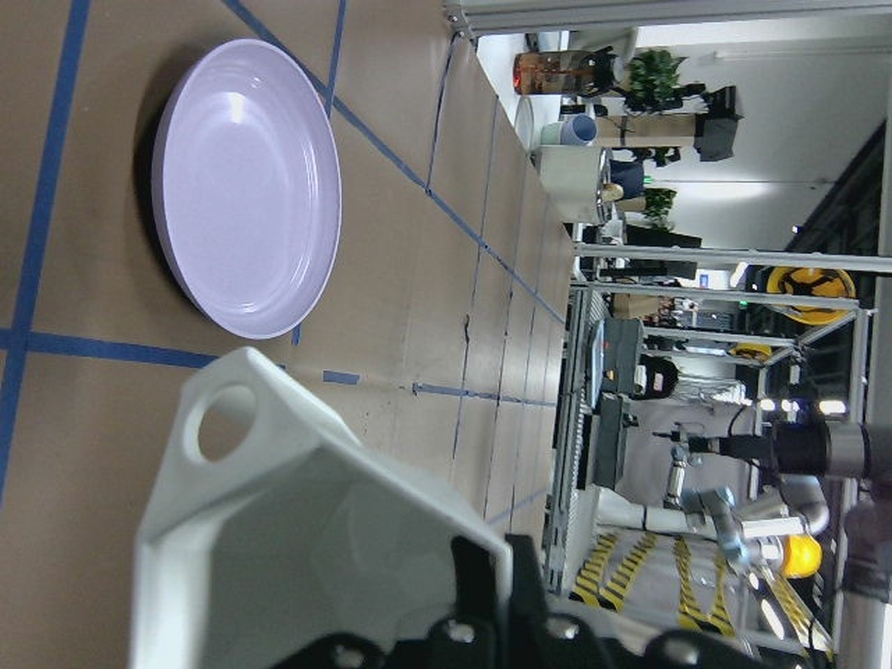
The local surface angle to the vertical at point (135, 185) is 90 deg.
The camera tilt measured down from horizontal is 19 deg.
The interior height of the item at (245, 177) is 0.021 metres.
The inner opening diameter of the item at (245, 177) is 0.190 metres.
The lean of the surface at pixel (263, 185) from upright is 89 deg.
